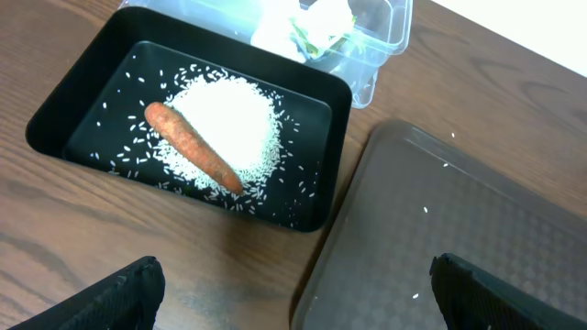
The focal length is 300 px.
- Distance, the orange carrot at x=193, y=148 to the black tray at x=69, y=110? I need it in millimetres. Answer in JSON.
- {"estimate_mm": 124}
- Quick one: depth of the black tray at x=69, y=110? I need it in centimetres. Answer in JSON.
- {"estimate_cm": 28.4}
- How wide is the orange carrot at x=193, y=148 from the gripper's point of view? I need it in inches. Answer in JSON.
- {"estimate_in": 1.0}
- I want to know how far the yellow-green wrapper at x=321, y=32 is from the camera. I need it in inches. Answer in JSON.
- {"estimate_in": 12.8}
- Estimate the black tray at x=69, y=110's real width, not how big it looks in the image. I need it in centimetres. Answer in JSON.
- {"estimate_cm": 18.1}
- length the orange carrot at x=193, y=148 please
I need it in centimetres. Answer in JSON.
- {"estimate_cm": 12.7}
